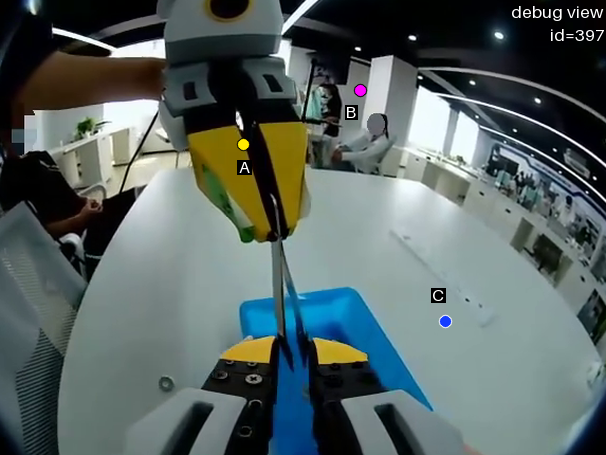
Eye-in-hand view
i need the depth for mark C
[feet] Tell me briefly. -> About 0.9 feet.
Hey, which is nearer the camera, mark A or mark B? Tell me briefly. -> Mark A is nearer the lens.
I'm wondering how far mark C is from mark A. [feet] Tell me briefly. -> That's roughly 1.1 feet.
